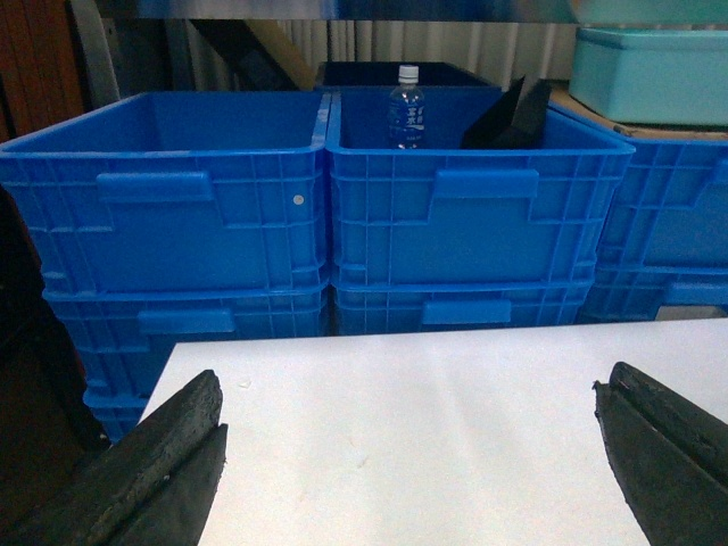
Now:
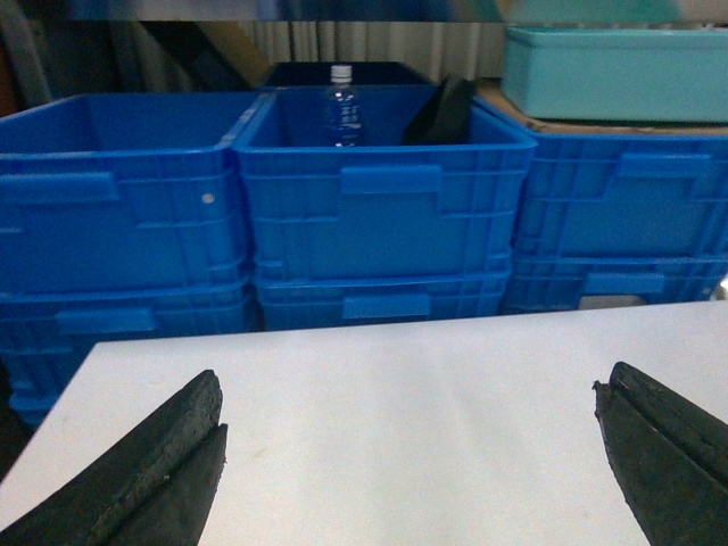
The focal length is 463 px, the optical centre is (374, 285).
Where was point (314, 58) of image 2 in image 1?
[351, 57]
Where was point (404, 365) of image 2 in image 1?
[492, 375]
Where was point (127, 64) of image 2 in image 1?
[181, 62]
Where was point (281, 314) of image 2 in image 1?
[358, 318]
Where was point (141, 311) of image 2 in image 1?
[222, 312]
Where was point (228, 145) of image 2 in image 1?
[321, 145]
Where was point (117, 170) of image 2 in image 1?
[212, 169]
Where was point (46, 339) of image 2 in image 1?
[123, 338]
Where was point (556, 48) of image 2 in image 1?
[649, 49]
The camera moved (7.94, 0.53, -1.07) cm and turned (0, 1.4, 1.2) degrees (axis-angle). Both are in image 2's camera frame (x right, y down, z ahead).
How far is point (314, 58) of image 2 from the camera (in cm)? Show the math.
Match in image 1: (351, 57)
Lens distortion: small
Without the rotation = (351, 57) rotated by (0, -1.4, -1.2) degrees = (335, 57)
Shift in x = 335 - 314 = 21 px
Pixels from centre = 335 - 374 = -39 px
Depth = (focal length * move right - pixels from centre * move ahead) / shift = (463 * 7.94 - (-39) * (-1.07)) / 21 = (3676.22 - 41.73) / 21 = 3634.49 / 21 = 173.1 cm
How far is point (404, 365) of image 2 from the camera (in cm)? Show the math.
Match in image 1: (492, 375)
Lens distortion: small
Without the rotation = (492, 375) rotated by (0, -1.4, -1.2) degrees = (482, 372)
Shift in x = 482 - 404 = 78 px
Pixels from centre = 482 - 374 = 108 px
Depth = (focal length * move right - pixels from centre * move ahead) / shift = (463 * 7.94 - 108 * (-1.07)) / 78 = (3676.22 - (-115.56)) / 78 = 3791.78 / 78 = 48.6 cm
